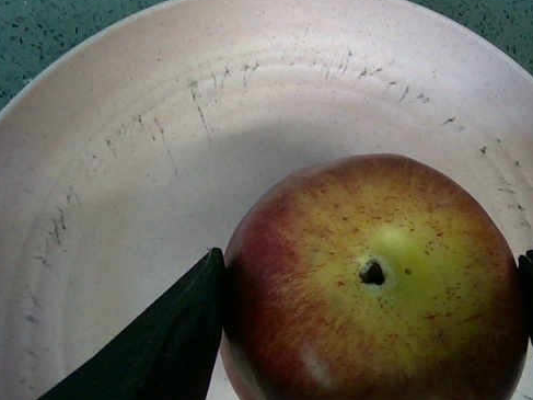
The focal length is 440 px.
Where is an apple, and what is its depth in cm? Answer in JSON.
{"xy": [374, 315], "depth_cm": 8.3}
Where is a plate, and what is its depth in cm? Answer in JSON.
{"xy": [126, 162], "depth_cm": 15.9}
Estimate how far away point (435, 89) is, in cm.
17.8
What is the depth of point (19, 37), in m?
0.174
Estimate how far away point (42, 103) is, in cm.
14.3
